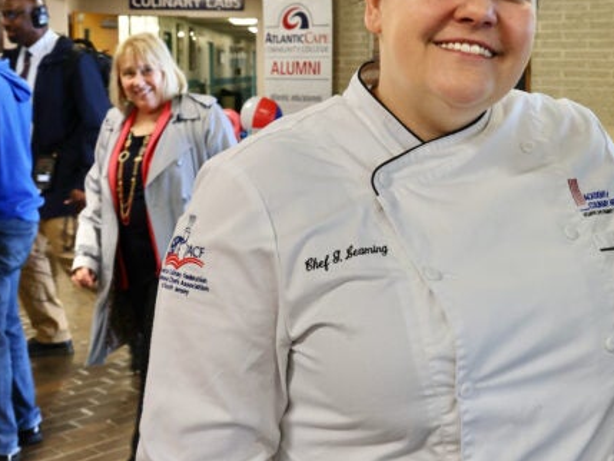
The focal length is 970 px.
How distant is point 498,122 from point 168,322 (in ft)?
1.84

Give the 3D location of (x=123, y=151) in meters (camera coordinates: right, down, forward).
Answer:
(-0.62, -0.28, 3.47)

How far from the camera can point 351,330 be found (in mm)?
1243

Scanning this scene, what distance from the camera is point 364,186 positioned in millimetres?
1319

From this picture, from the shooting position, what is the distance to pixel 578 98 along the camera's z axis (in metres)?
8.13

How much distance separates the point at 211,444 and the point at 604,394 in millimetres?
529

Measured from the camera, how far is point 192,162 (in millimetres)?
3484

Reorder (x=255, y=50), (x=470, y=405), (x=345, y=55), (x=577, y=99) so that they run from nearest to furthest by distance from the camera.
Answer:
(x=470, y=405)
(x=577, y=99)
(x=345, y=55)
(x=255, y=50)

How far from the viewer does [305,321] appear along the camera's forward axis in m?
1.25

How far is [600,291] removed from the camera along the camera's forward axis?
52.6 inches

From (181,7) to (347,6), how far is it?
8.40 ft

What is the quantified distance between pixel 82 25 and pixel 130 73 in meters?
10.7

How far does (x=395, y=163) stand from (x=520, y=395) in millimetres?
352

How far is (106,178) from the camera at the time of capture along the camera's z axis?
3.44 metres

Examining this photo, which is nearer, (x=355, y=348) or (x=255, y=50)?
(x=355, y=348)

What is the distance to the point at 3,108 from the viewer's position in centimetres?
393

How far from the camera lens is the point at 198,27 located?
46.3 ft

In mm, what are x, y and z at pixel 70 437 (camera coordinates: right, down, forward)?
(-1036, 920, 4616)

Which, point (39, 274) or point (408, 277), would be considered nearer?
point (408, 277)

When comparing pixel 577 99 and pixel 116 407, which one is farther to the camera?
pixel 577 99

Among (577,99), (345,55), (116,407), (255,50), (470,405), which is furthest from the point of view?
(255,50)

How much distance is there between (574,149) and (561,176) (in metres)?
0.08

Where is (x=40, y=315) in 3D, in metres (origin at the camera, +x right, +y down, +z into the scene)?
(-1.50, 0.48, 5.91)
